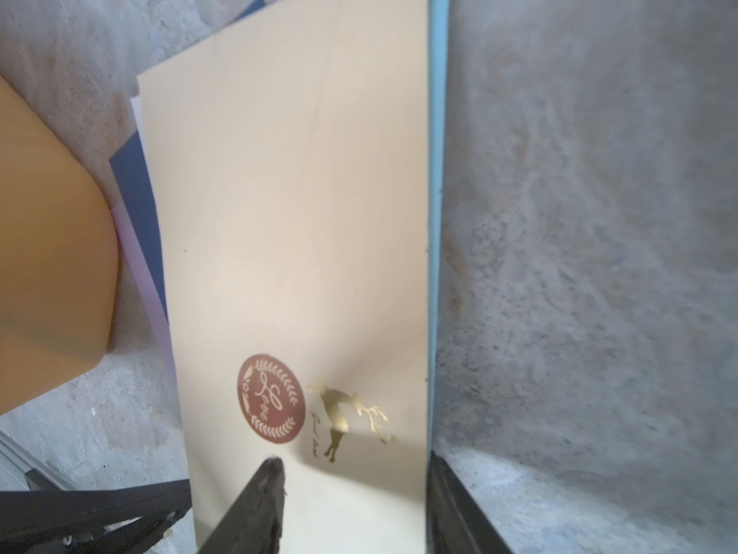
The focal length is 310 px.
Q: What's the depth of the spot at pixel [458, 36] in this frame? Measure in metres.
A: About 0.081 metres from the camera.
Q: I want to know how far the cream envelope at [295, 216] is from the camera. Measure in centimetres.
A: 9.4 centimetres, roughly.
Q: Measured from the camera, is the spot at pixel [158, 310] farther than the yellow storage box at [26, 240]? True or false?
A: true
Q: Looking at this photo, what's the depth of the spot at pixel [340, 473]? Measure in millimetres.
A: Maybe 104 millimetres.
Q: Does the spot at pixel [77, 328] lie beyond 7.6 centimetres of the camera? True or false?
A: true
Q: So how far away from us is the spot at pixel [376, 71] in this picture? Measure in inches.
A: Its depth is about 3.1 inches.
